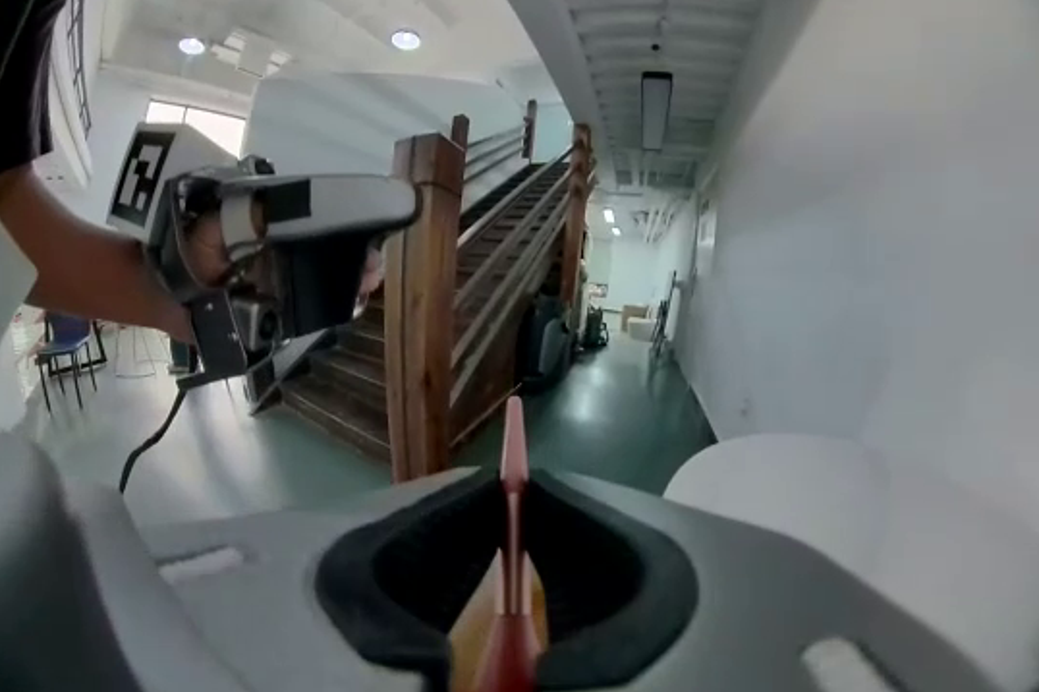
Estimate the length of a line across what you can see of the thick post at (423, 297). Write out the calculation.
True span: about 21.2 cm
Edge pixels: (384, 296), (451, 299)
Span in the image = sqrt((451 - 384)^2 + (299 - 296)^2) = 67 px
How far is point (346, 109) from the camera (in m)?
1.827
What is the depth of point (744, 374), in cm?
135.8
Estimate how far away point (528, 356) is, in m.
2.210
